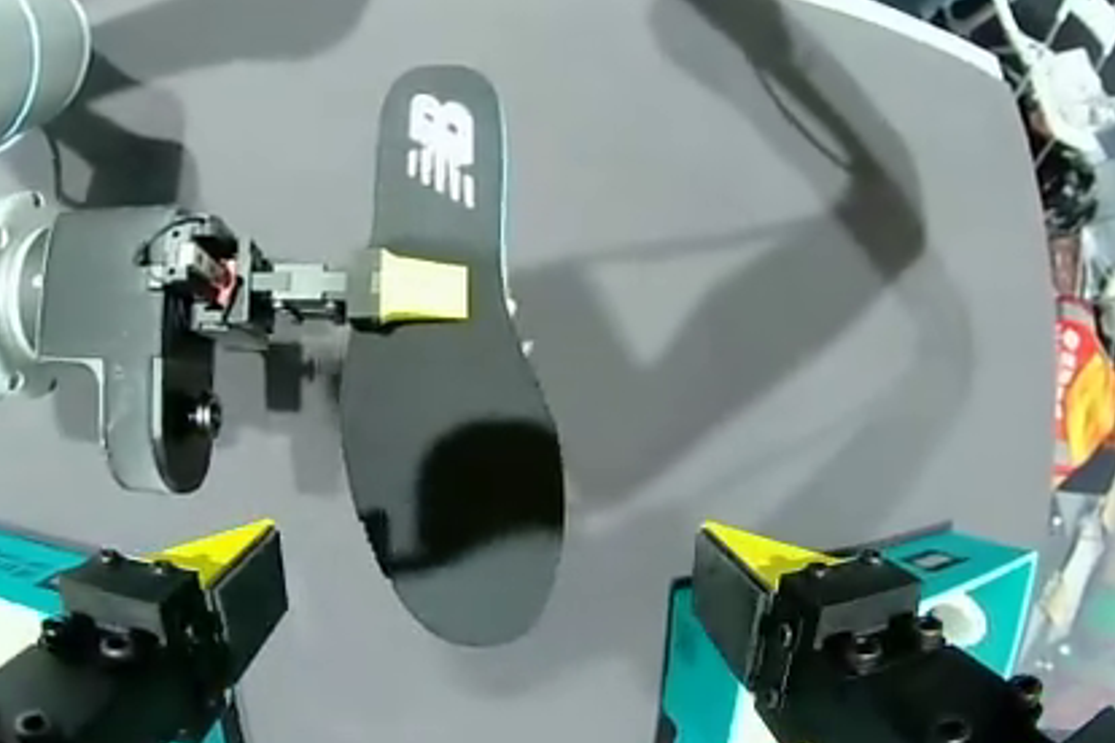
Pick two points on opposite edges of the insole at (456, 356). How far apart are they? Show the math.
True size ~ 7.3 cm
Endpoints: (342, 376), (519, 346)
Size in pixels = sqrt((519 - 342)**2 + (376 - 346)**2) = 180 px
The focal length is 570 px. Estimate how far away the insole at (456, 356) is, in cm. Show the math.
Depth = focal length * true size / size in pixels = 570 * 7.3 / 180 = 23.1 cm
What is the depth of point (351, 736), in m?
0.405
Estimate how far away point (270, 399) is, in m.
0.431
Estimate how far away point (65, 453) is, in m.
0.404
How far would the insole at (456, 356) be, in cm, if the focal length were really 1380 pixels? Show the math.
Depth = focal length * true size / size in pixels = 1380 * 7.3 / 180 = 56.0 cm
